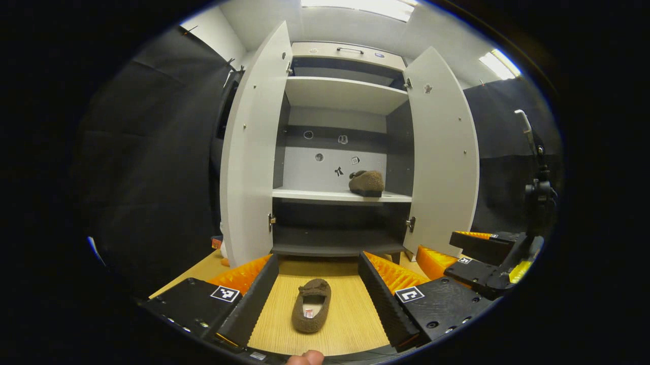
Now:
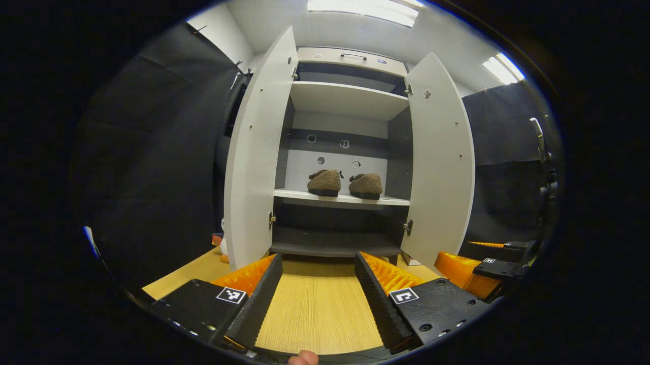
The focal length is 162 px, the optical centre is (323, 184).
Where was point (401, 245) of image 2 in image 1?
[404, 242]
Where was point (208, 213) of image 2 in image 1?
[207, 217]
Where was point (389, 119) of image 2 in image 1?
[387, 114]
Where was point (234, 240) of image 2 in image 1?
[234, 242]
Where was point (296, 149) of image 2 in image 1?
[293, 146]
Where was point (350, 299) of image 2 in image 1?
[354, 299]
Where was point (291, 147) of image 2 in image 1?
[288, 144]
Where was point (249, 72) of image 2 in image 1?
[241, 69]
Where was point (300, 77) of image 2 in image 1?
[295, 72]
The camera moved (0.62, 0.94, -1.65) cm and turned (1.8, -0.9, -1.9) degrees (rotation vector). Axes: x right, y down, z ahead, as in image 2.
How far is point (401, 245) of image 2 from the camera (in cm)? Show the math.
Same point in image 1: (404, 242)
Lens distortion: too large to triangulate
Depth ≈ 47.5 cm
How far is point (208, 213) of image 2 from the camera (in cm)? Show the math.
Same point in image 1: (207, 217)
Lens distortion: too large to triangulate
Depth ≈ 71.4 cm
